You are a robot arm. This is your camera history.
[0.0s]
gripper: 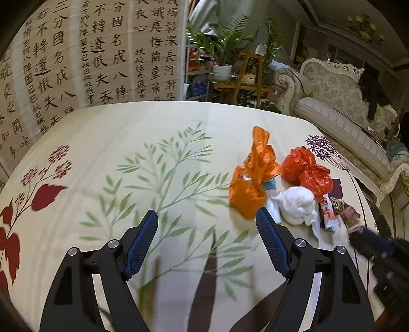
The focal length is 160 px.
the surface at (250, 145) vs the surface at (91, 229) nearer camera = surface at (91, 229)
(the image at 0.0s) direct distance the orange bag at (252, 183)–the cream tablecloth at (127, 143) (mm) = 200
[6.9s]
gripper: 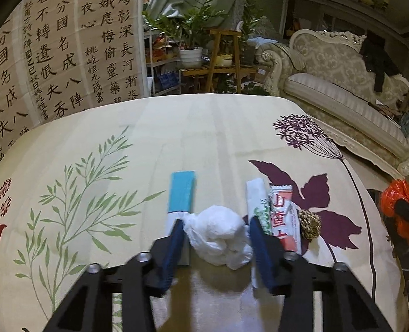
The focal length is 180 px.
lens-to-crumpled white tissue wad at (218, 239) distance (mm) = 100
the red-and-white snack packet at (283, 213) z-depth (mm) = 125
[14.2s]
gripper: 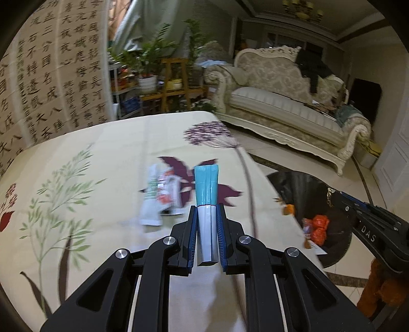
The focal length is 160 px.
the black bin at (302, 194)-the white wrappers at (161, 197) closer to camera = white wrappers
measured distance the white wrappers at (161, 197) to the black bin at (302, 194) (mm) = 368
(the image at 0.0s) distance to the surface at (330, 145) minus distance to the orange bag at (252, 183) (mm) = 150
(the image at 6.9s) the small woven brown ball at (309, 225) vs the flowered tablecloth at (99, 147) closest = small woven brown ball
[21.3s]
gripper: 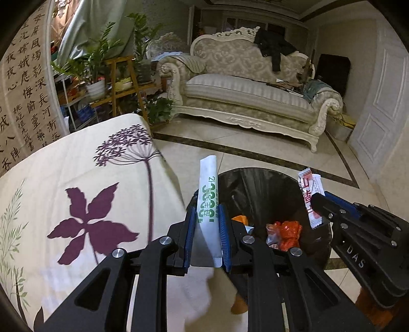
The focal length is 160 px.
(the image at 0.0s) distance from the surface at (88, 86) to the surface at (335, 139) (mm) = 1896
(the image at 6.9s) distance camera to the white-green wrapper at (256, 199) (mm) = 143
